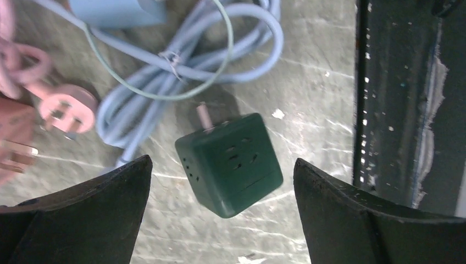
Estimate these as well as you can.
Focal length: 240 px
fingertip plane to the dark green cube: 1.1 cm
